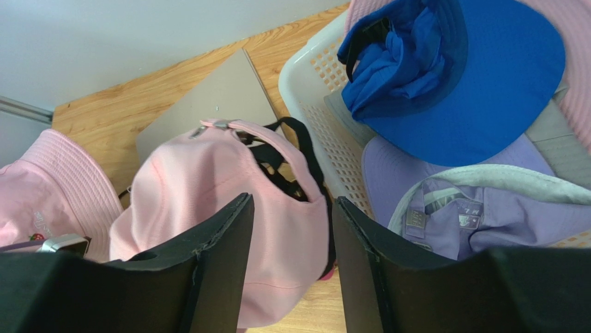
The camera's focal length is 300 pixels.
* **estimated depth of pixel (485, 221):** 30.2 centimeters
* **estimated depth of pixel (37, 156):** 45.2 centimeters
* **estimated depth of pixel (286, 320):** 42.4 centimeters
